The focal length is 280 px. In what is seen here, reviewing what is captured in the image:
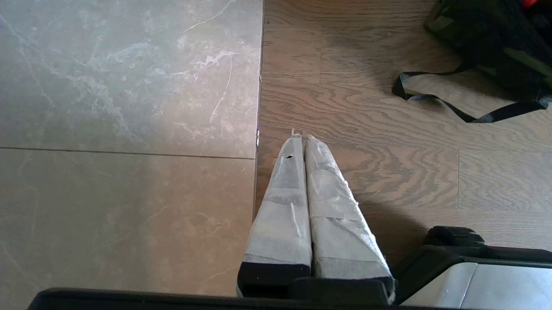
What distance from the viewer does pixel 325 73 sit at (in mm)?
607

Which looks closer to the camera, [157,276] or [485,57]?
[485,57]

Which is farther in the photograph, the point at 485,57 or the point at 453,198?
the point at 453,198

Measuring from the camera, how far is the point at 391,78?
607 mm

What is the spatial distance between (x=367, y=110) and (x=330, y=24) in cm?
20.7

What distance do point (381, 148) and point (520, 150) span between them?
0.998 feet

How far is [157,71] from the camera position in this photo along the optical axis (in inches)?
23.78

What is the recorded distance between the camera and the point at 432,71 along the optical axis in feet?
1.99

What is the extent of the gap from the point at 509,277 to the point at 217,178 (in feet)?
1.64

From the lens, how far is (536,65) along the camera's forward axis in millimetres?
457

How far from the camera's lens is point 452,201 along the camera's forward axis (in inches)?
23.64

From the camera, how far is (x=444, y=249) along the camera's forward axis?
15.66 inches

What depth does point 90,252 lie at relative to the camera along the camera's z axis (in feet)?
1.96

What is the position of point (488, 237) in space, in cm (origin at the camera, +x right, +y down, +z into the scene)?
(45.2, 16.9, 59.9)

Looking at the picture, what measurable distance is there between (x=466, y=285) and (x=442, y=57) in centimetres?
48.0

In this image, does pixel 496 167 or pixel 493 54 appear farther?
pixel 496 167

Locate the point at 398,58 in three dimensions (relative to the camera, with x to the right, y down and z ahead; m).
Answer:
(0.262, -0.222, 0.608)

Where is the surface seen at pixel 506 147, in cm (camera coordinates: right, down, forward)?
(49.3, -2.6, 60.3)

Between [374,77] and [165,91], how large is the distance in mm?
457

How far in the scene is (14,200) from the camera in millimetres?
606

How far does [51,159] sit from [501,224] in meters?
0.99
